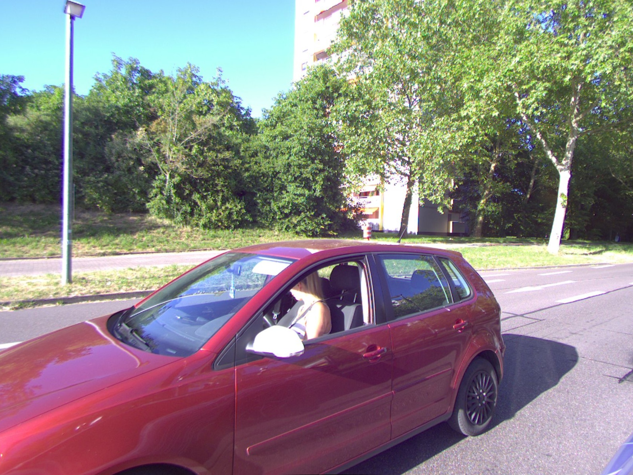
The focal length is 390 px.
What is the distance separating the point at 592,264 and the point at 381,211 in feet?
98.0

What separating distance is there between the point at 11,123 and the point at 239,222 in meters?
12.3

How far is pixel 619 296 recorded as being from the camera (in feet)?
31.3

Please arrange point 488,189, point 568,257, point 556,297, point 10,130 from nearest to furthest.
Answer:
point 556,297 < point 10,130 < point 568,257 < point 488,189

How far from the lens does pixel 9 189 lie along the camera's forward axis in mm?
17867

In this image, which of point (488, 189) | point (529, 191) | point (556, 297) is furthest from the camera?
point (529, 191)

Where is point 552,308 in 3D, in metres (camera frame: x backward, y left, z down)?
(-8.10, -4.99, 1.43)

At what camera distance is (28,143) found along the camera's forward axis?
19.1 metres

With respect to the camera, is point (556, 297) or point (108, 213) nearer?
point (556, 297)

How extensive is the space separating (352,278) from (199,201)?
16.6 meters

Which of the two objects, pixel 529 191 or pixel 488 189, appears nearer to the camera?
pixel 488 189

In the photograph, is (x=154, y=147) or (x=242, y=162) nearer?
(x=154, y=147)

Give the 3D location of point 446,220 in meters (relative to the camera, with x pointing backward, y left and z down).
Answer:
(-48.56, -16.26, -2.06)

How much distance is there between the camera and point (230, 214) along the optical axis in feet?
68.7

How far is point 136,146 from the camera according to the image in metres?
20.3

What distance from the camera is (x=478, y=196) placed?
137ft

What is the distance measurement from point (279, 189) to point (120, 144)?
8.17 meters

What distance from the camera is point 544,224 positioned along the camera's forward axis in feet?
127

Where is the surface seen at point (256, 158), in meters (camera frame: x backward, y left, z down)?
(-22.44, 3.37, -4.30)

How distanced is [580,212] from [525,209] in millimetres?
7114

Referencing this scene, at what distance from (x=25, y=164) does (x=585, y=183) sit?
155ft

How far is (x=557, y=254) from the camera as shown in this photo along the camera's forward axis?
2075cm

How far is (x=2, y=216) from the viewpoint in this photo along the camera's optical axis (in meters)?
16.7
